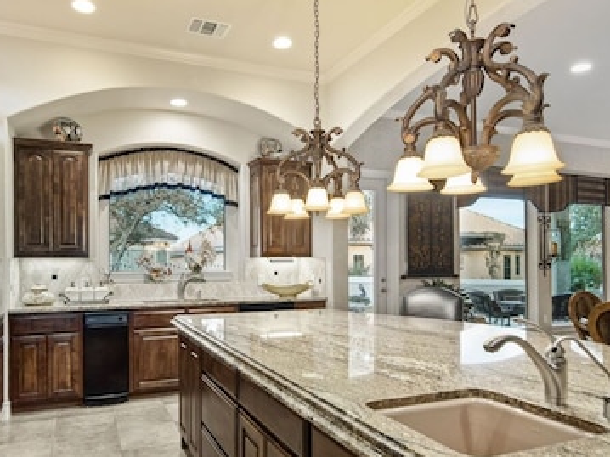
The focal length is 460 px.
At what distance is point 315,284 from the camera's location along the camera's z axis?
5551 millimetres

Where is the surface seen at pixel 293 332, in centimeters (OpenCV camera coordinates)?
(-8, 58, 255)

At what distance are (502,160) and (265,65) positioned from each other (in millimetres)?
3893

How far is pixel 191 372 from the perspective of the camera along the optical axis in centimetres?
281

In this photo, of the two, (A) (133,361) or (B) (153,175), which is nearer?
(A) (133,361)

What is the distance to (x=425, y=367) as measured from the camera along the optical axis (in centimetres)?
176

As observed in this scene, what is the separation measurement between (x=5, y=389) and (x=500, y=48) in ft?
14.3

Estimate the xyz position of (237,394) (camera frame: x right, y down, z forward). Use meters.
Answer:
(-0.31, 0.74, 1.99)

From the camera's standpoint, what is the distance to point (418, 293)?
12.2 feet

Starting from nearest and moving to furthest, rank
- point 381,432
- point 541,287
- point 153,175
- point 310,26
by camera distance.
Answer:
point 381,432 < point 310,26 < point 153,175 < point 541,287

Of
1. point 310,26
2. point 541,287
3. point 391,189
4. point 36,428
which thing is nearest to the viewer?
point 391,189

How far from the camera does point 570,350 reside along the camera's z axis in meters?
2.23

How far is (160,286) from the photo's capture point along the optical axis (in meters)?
5.07

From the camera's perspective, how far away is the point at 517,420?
1.38 m

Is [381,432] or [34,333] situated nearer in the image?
[381,432]

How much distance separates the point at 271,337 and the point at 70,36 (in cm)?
333

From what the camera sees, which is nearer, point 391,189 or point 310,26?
point 391,189

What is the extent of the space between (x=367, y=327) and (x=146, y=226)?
3.29m

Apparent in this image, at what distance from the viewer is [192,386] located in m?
2.76

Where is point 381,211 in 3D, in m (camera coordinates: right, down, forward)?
(0.91, -0.20, 5.98)

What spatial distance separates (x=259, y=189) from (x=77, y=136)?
1.98 meters

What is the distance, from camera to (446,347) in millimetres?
2160

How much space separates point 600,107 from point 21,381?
7050 millimetres
